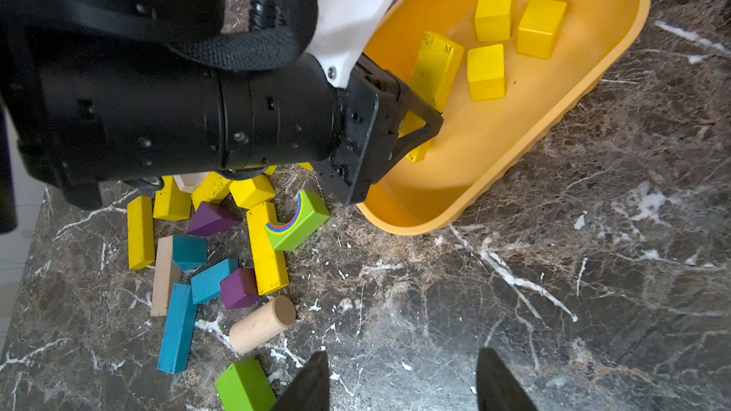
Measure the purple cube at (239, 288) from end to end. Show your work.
Actual size ≈ 3.5 cm
Opposite edges: (221, 292), (256, 285)
Size in the image = sqrt((256 - 221)^2 + (292 - 285)^2) = 36 px
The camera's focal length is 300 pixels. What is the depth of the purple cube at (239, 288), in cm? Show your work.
Depth = focal length * actual size / size in the image = 300 * 3.5 / 36 = 29.2 cm
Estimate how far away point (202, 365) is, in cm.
33.5
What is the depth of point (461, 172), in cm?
27.1
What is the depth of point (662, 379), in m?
0.197
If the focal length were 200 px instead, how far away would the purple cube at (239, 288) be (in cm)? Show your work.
Depth = focal length * actual size / size in the image = 200 * 3.5 / 36 = 19.4 cm
